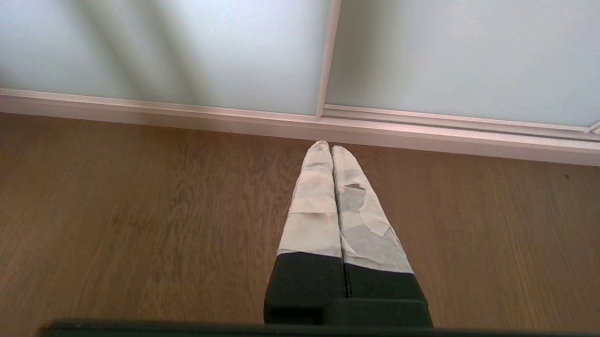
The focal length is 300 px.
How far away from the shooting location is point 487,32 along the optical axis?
0.519 meters

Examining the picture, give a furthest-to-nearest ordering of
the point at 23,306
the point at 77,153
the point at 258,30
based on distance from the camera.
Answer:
the point at 77,153
the point at 23,306
the point at 258,30

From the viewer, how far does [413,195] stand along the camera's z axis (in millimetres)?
811

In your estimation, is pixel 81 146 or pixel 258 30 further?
pixel 81 146

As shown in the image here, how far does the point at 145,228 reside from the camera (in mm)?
722

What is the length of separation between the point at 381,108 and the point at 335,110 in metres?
0.111

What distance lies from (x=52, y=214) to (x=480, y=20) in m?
0.992

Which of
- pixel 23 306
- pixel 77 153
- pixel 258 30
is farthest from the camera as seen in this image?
pixel 77 153

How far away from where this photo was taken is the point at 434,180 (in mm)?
834

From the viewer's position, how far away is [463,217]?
0.796 metres

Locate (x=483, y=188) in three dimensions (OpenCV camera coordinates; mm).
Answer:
(496, 53, 837)

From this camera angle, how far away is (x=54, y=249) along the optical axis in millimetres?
690

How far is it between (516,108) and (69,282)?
1.085 m

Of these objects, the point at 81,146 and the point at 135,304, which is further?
the point at 81,146

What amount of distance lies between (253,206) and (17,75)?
25.38 inches

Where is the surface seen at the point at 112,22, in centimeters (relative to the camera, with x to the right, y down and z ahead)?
(-35.5, -27.4, 55.9)

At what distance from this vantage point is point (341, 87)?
67.0 centimetres

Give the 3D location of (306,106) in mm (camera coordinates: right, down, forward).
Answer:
(7, -156, 755)

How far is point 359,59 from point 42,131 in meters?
0.862

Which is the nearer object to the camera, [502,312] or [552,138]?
[502,312]

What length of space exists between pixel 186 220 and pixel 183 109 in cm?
28.8

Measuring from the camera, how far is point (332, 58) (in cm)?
59.4

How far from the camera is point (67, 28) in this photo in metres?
0.581
